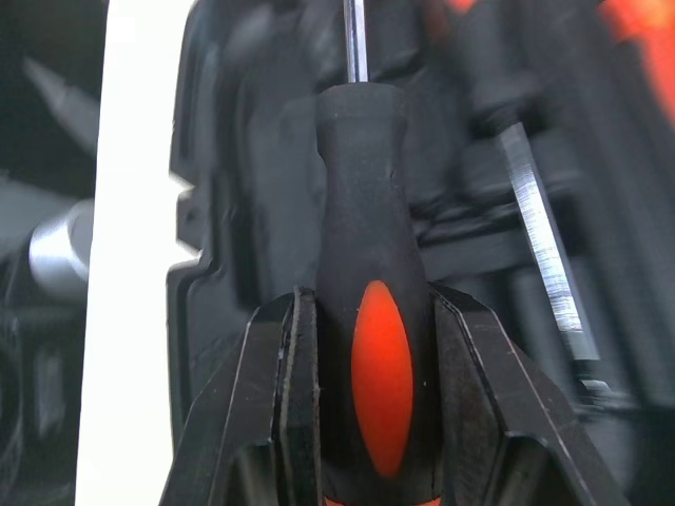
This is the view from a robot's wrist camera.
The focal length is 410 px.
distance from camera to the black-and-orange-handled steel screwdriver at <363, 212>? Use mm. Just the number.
84
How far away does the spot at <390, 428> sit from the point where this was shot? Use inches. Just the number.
2.9
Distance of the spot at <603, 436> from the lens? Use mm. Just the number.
105
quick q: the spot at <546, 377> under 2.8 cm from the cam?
No
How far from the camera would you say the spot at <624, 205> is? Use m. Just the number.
0.114
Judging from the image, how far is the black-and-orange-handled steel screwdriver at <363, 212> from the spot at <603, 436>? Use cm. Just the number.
8.7
